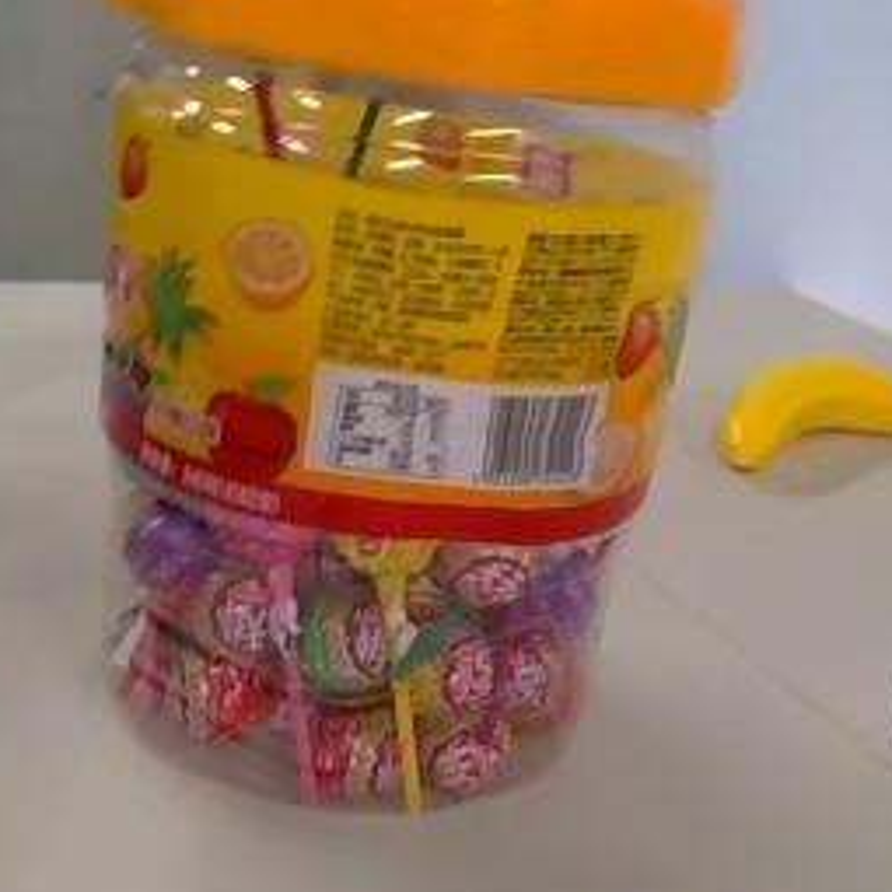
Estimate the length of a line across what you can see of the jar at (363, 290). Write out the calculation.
Real span ≈ 13.0 cm
Edges: (106, 290), (694, 290)
Span in pixels = 694 - 106 = 588 px
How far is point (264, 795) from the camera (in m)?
0.341
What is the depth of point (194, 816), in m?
0.339
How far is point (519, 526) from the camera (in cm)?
30.2
